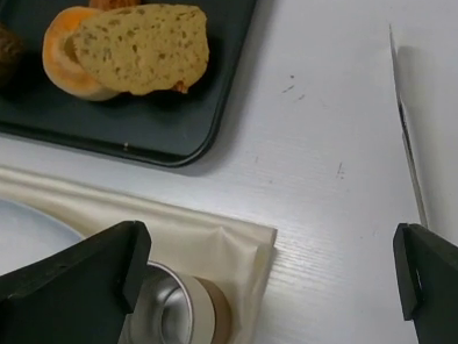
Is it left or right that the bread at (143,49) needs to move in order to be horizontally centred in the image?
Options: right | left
right

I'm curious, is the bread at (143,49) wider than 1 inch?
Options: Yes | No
Yes

